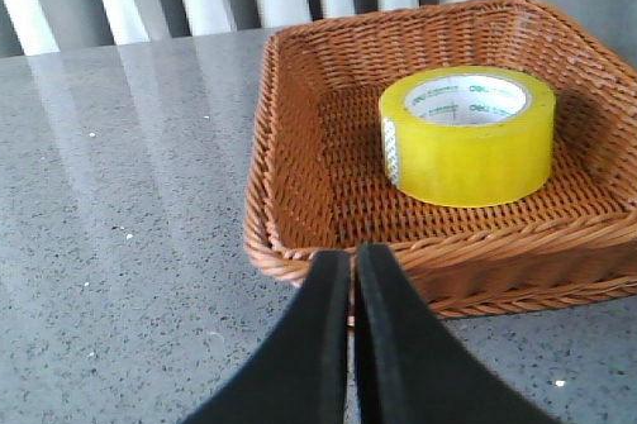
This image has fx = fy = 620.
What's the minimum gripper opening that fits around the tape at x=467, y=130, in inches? roughly 4.0 inches
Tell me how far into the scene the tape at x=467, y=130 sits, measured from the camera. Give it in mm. roughly 356 millimeters
